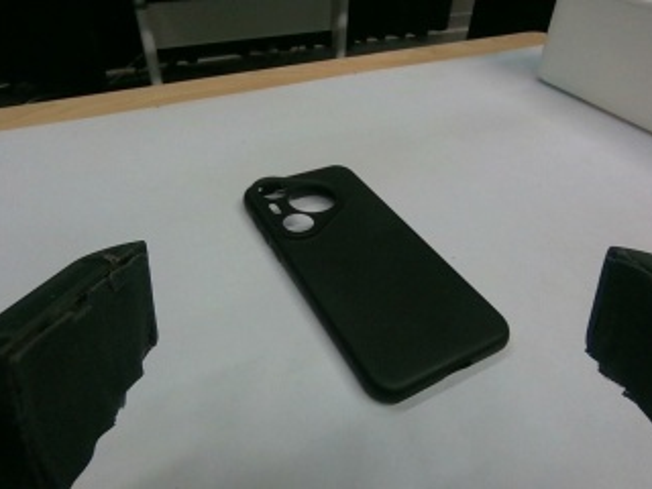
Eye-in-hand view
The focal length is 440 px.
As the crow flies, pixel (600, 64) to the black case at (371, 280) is 0.339 m.
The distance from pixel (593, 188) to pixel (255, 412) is 0.282 m.
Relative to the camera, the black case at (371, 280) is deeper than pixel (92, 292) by 0.154 m.
